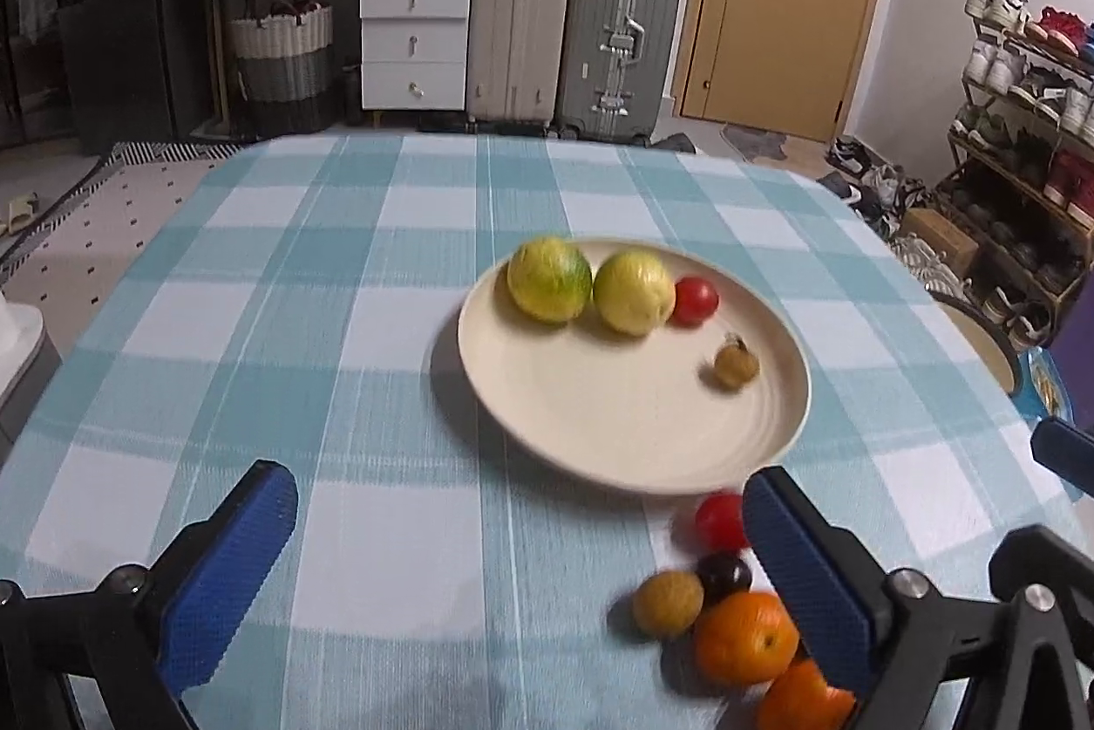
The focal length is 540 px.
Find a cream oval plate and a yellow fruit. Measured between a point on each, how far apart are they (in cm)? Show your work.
Cream oval plate: at (637, 416), depth ≈ 30.4 cm
Yellow fruit: at (632, 294), depth ≈ 32.7 cm
Offset in the image plane ≈ 7.2 cm
Depth offset = 32.7 − 30.4 = 2.3 cm
Straight-line distance = √(offset in the image plane² + depth offset²) = √(7.2² + 2.3²) = 7.6 cm
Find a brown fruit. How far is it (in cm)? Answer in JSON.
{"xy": [666, 604], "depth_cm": 19.3}
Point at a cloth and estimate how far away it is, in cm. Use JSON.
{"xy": [429, 703], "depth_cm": 17.3}
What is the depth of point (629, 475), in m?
0.269
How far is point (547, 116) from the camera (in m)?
1.900
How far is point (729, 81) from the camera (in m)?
2.223
